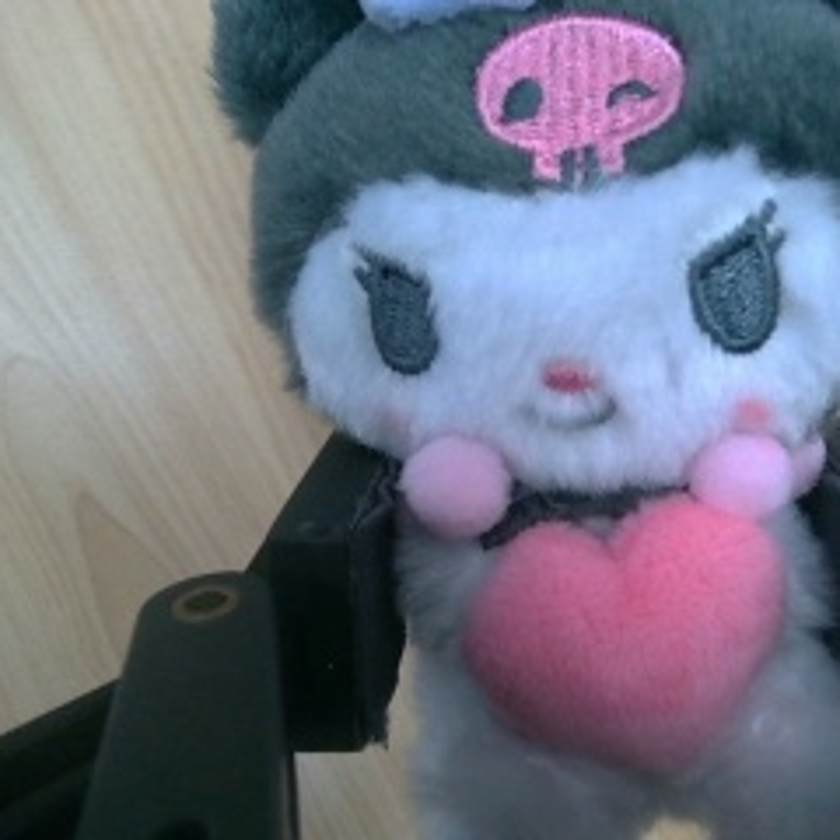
**Question:** Sliding the camera sideways to centre the pink heart at (624, 624), which way should it move, left or right?
**Answer:** Right.

**Question:** Swinging the camera right or left: which one points it more away from the small plush toy at (596, 194)?
**Answer:** Left.

**Question:** When a scanner sweeps this picture from top to bottom, does it reach the small plush toy at (596, 194) earlier than the pink heart at (624, 624)?
**Answer:** Yes.

